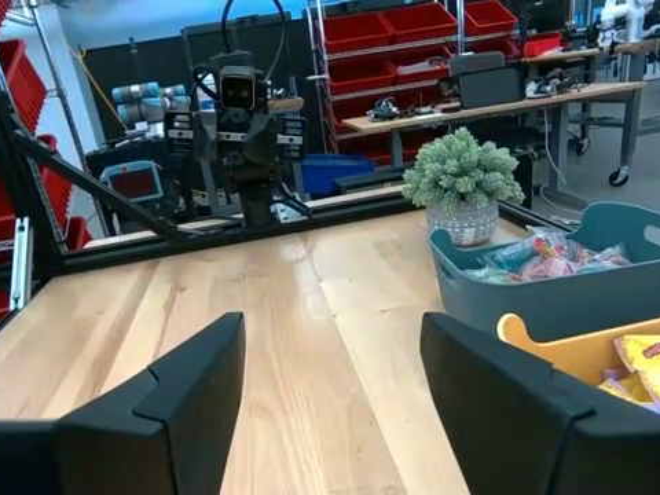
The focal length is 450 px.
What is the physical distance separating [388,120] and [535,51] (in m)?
1.22

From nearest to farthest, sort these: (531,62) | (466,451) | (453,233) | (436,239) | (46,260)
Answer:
(466,451) → (436,239) → (453,233) → (46,260) → (531,62)

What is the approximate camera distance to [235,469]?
29.6 centimetres

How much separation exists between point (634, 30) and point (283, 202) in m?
3.40

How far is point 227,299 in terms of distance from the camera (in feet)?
1.80

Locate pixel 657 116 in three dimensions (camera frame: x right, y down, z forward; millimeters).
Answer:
(2693, -1084, 3870)

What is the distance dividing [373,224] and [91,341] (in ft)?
1.51

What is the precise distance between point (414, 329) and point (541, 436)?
37.8cm

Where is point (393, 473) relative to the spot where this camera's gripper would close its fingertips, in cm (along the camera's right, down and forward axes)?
(3.8, 12.3, 17.3)

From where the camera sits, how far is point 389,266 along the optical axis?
586 mm

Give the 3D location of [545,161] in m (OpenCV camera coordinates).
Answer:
(1.628, -0.655, 3.515)

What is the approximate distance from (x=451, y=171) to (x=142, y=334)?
0.42 m

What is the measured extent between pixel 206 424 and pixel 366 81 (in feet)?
10.29

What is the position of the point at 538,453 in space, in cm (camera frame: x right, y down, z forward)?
(3.0, 3.0, 6.7)

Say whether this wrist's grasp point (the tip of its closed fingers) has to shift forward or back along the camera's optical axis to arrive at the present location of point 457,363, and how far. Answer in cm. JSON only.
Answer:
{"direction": "back", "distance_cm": 2.0}

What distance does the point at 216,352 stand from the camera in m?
0.08

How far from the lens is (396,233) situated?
70.3 centimetres

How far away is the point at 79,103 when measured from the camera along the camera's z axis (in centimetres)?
272.1

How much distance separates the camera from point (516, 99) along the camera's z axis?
2831mm

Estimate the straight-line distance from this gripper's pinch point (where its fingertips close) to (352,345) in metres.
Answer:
0.32

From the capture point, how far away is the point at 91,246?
0.74 metres

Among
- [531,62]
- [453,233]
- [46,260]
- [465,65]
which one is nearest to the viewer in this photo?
[453,233]

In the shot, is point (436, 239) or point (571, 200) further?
point (571, 200)

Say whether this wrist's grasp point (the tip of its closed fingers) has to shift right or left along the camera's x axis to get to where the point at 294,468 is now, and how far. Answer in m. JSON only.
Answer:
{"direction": "left", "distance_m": 0.026}

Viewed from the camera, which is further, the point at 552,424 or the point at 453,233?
the point at 453,233

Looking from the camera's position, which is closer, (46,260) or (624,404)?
(624,404)

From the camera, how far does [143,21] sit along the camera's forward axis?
2.81m
